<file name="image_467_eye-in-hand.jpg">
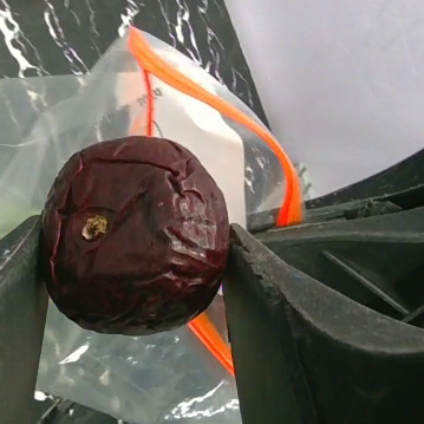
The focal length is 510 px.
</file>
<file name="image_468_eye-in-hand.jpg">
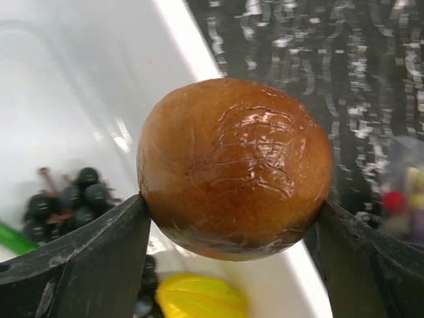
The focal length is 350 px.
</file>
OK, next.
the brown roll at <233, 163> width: 7.2 centimetres
